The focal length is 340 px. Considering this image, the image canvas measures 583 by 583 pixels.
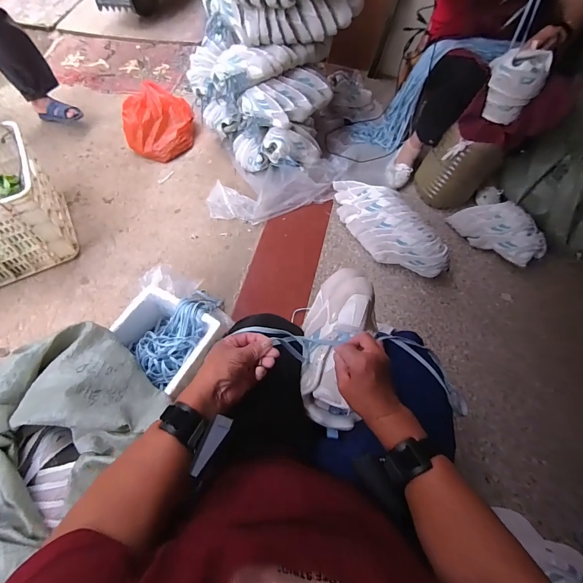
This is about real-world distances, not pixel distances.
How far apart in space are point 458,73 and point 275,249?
0.760 meters

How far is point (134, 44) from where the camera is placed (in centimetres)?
179.4

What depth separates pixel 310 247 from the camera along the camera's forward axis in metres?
1.171

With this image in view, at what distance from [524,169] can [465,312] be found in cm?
62.4

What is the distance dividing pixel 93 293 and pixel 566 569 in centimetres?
125.9

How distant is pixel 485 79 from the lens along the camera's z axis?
995 millimetres

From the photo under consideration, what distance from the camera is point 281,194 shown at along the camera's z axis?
1.231 metres

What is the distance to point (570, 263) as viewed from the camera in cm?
121.3

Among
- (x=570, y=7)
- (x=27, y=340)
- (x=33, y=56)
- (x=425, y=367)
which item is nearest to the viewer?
(x=425, y=367)

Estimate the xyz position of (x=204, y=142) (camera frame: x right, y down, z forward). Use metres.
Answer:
(-0.385, -0.651, 1.432)

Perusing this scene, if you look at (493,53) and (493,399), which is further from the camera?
(493,53)

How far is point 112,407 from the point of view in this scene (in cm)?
68.7

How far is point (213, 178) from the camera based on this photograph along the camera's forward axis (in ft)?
4.389

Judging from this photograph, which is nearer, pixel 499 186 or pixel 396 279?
pixel 396 279

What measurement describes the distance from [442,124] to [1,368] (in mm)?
1437

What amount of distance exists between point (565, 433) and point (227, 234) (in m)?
1.101

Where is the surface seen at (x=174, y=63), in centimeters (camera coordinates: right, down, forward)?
(-64.5, -124.7, 176.4)

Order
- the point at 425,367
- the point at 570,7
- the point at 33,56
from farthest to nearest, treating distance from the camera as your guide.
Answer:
the point at 33,56
the point at 570,7
the point at 425,367

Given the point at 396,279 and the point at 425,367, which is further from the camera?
the point at 396,279

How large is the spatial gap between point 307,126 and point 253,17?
0.378 meters

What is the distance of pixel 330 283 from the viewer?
23.94 inches

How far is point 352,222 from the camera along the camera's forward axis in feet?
3.845

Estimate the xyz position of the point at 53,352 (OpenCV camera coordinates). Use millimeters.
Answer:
(-555, 140, 739)
